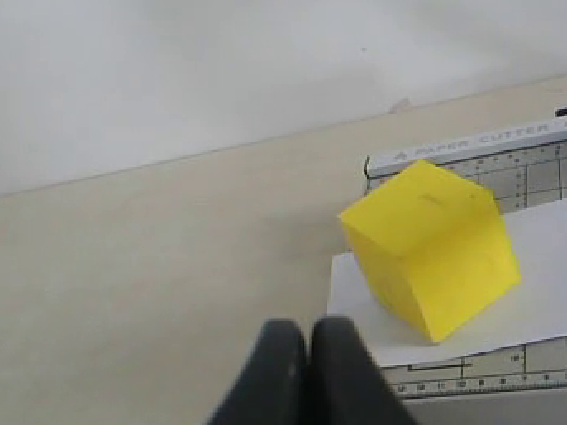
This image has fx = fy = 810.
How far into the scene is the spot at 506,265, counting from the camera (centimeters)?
41.9 centimetres
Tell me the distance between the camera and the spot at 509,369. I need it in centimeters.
38.6 centimetres
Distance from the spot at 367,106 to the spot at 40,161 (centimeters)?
37.8 centimetres
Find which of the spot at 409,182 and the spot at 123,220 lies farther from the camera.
The spot at 123,220
